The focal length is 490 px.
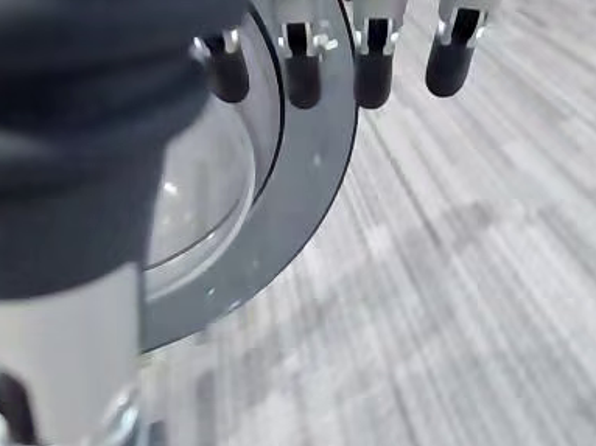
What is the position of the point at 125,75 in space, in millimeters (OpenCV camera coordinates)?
(-20, -18, 62)

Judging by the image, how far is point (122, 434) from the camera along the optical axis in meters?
0.097

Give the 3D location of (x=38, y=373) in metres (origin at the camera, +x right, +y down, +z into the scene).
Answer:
(-0.039, 0.023, 0.082)

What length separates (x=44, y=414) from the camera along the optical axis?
0.087m

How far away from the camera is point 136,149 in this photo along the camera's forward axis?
0.221ft

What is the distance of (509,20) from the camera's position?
1.232 m

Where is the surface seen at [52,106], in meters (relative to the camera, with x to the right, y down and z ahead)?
(-0.028, -0.013, 0.060)

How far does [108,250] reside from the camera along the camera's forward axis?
0.248ft

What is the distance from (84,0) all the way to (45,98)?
1.2 cm

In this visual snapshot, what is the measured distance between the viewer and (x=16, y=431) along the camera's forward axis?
0.088 m

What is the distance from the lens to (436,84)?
178mm

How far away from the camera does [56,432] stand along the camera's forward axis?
90mm

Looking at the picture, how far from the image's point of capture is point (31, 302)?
0.247 feet
